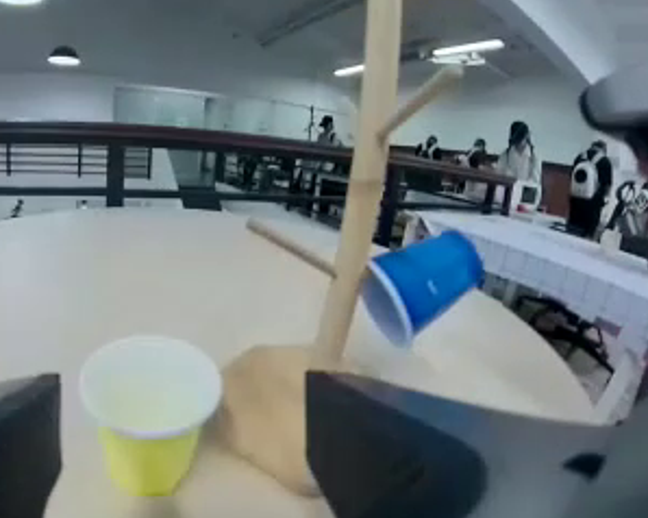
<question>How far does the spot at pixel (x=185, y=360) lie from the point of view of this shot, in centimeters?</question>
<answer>17.0 cm.</answer>
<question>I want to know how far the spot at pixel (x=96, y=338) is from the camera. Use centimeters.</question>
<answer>26.3 cm or so.</answer>
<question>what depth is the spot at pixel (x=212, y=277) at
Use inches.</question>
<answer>Around 18.4 in.</answer>
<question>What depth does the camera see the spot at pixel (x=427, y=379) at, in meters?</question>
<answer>0.346 m from the camera.</answer>
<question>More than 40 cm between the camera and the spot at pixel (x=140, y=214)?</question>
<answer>yes</answer>
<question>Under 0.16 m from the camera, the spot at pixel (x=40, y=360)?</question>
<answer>no</answer>
